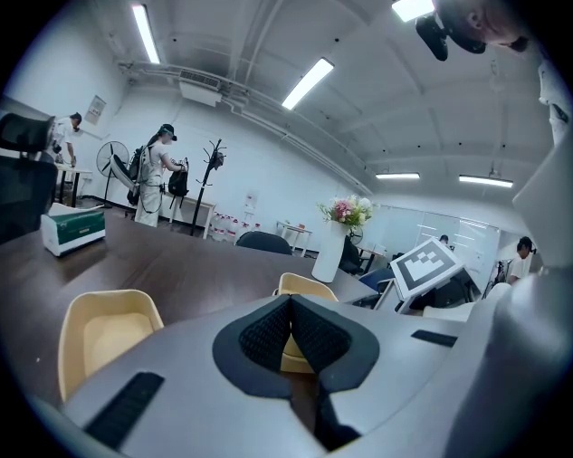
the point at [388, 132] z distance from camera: 8.0 feet
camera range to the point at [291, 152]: 11.0 feet
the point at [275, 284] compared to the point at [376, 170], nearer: the point at [275, 284]
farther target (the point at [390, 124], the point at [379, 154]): the point at [379, 154]
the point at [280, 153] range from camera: 10.6 feet
